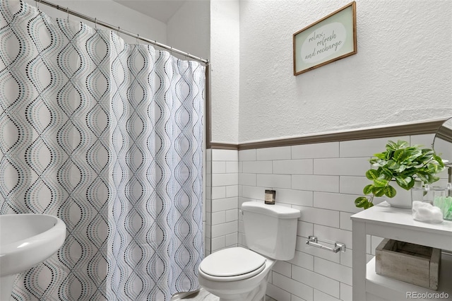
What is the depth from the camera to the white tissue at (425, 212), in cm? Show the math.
Edges: (412, 210), (442, 215)
Physical size across the view ≈ 9.4 cm
Size in the image = √((442 - 412)² + (215 - 210)²) = 30 px
Focal length ≈ 230 px
Depth = focal length · physical size / size in the image = 230 · 9.4 / 30 = 72.1 cm
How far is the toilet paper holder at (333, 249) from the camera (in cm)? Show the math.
Edges: (306, 240), (345, 250)
Physical size across the view ≈ 22.8 cm
Size in the image = √((345 - 306)² + (250 - 240)²) = 40 px
Depth = focal length · physical size / size in the image = 230 · 22.8 / 40 = 131.1 cm
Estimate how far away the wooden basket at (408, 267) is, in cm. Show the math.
Edges: (375, 257), (439, 270)
Physical size across the view ≈ 21.0 cm
Size in the image = √((439 - 375)² + (270 - 257)²) = 65 px
Depth = focal length · physical size / size in the image = 230 · 21.0 / 65 = 74.3 cm
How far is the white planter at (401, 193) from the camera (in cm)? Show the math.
Edges: (394, 181), (394, 207)
Physical size across the view ≈ 10.6 cm
Size in the image = 207 - 181 = 26 px
Depth = focal length · physical size / size in the image = 230 · 10.6 / 26 = 93.8 cm
